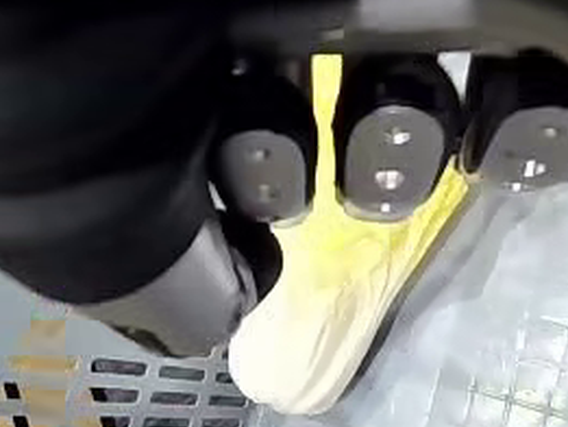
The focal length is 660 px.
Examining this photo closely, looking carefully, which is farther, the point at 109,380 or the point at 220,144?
the point at 109,380

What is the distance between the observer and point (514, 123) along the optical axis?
85mm

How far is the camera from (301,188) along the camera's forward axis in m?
0.093

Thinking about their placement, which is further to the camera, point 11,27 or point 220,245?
point 220,245

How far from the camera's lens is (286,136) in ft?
0.279

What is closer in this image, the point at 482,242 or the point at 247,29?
the point at 247,29

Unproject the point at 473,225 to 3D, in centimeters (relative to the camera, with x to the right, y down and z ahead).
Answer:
(9.9, 0.7, 34.9)

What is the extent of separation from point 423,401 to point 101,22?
0.317 metres

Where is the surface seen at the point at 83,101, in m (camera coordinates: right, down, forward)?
(-0.018, -0.010, 0.058)

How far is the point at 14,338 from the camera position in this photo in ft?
0.956

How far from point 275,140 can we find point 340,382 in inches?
10.93

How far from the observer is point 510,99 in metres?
0.084

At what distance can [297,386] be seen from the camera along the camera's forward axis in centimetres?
33.9

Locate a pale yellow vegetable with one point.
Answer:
[327,314]

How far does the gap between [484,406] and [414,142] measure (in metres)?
0.266

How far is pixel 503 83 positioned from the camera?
0.280 ft

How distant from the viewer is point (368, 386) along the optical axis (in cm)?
35.9

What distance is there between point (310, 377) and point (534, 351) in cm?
10.9
